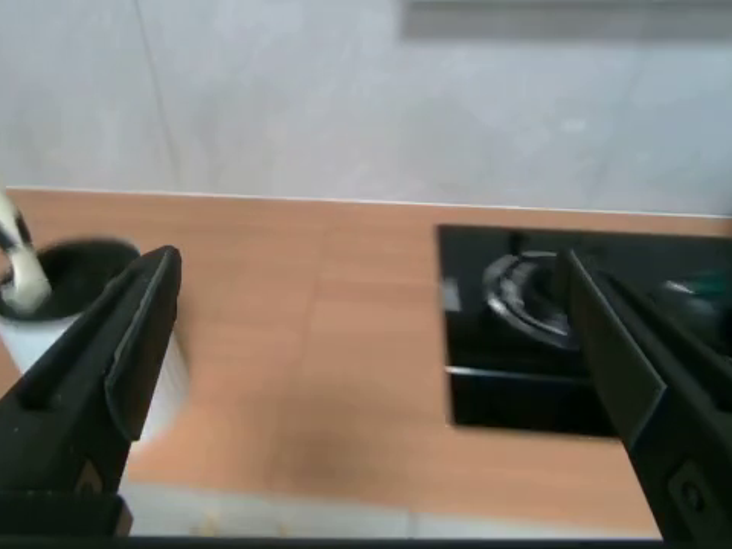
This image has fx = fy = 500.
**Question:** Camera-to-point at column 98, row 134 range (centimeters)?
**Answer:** 92.8

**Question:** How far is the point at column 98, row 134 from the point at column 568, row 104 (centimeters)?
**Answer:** 85.6

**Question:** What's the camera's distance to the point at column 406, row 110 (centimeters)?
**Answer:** 85.6

